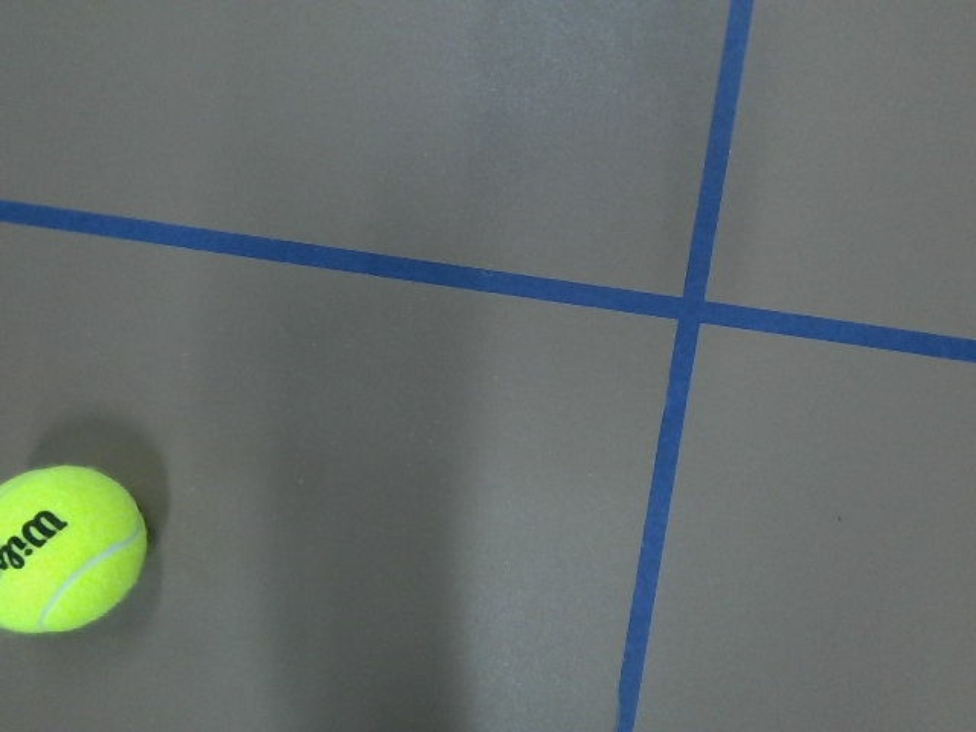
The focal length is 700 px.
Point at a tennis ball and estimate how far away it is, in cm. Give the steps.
Position in the image: (72, 526)
Opposite edges: (73, 467), (73, 629)
Apparent span = 629 - 467 = 162 px
Physical span: about 6.5 cm
Depth = focal length * physical span / apparent span = 700 * 6.5 / 162 = 28.1 cm
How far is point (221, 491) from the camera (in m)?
0.332
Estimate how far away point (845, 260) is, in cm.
31.6
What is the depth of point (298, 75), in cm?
32.2
